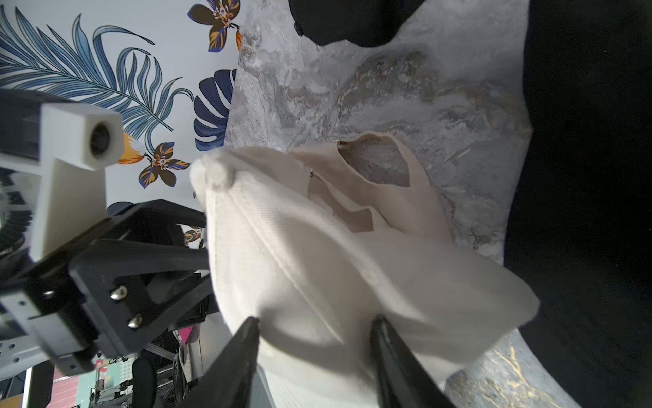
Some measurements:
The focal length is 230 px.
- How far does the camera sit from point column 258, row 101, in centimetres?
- It's about 42.4cm away.
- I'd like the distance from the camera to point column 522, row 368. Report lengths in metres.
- 0.144m from the camera.
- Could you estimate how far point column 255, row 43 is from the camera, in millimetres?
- I'd say 440mm.
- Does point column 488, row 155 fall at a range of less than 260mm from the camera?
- Yes
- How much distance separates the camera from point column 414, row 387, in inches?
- Roughly 2.4in.
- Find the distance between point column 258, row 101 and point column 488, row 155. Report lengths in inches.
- roughly 14.8in
